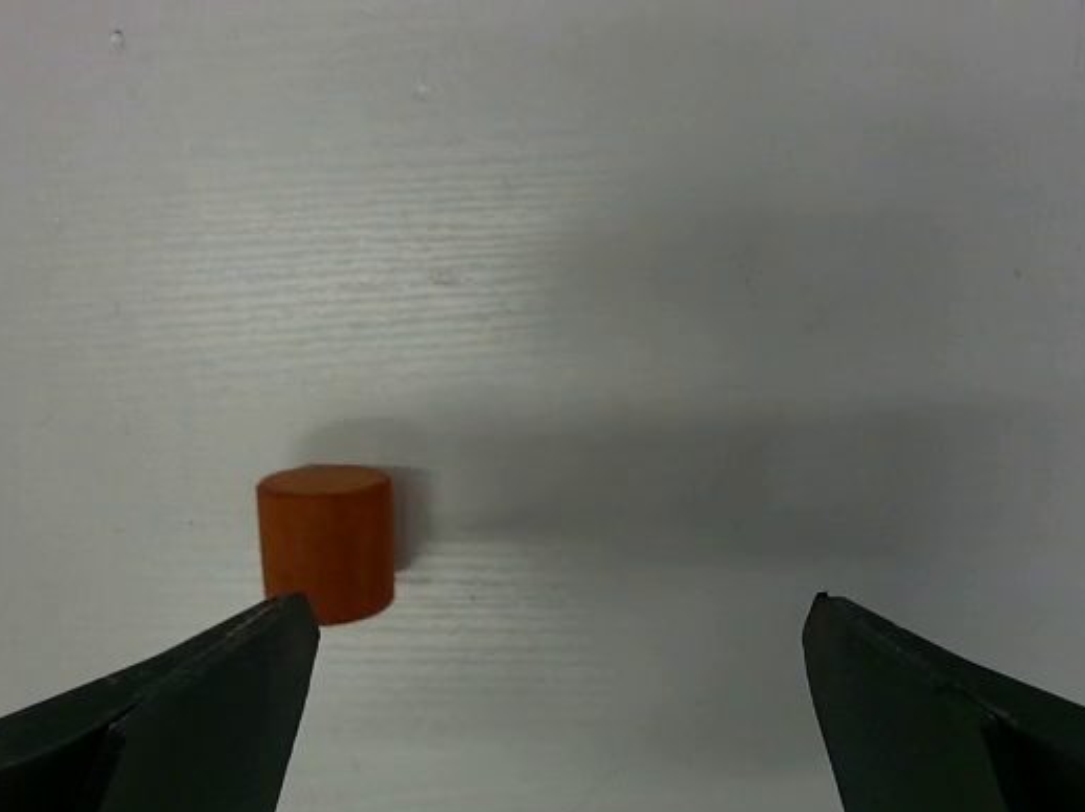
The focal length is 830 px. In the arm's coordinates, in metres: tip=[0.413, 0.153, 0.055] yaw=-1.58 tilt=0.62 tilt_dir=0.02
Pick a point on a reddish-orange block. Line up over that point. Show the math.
Reddish-orange block: pixel (325, 513)
Spot straight below the gripper: (562, 536)
Gap right in the image ~ -0.048 m
Gap up in the image ~ 0.013 m
Image right, in the arm's axes = (cos(yaw), sin(yaw)) = (cos(-1.58), sin(-1.58)) = (-0.009, -1.000)
Image up, in the arm's axes = (-sin(yaw), cos(yaw)) = (1.000, -0.009)
Move = gap right * image right + gap up * image up = -0.048 * (-0.009, -1.000) + 0.013 * (1.000, -0.009) = (0.013, 0.048) m
Goal = tip + move = (0.413, 0.153) + (0.013, 0.048) = (0.426, 0.201) m
Length of the move = sqrt(0.013**2 + 0.048**2) = 0.050 m
Already lined up (within 0.02 m)? 0.050 >= 0.02, so no
